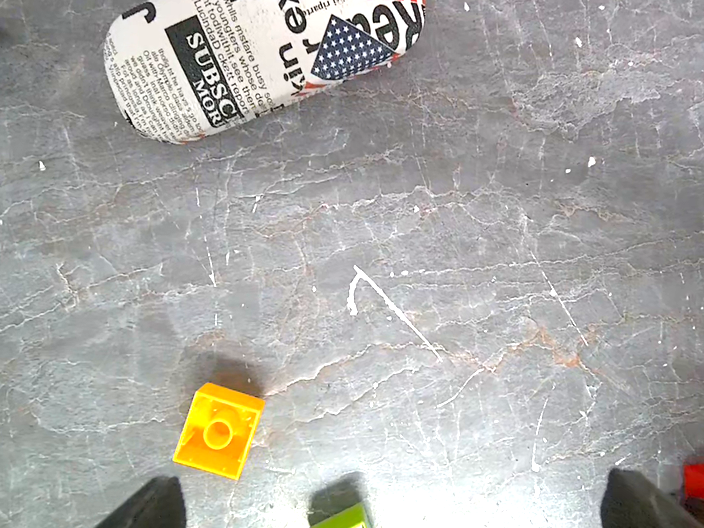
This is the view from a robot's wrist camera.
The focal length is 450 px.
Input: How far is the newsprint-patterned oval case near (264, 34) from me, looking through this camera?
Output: From the viewpoint of this photo, the newsprint-patterned oval case near (264, 34) is 213 millimetres away.
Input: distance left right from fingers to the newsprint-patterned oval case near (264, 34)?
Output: Measured left/right from the fingertips, the newsprint-patterned oval case near (264, 34) sits 62 millimetres to the left.
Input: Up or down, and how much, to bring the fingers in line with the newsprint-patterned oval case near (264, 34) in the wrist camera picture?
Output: The up/down move of the end effector in its own frame that lines it up with the newsprint-patterned oval case near (264, 34) is 77 millimetres up.
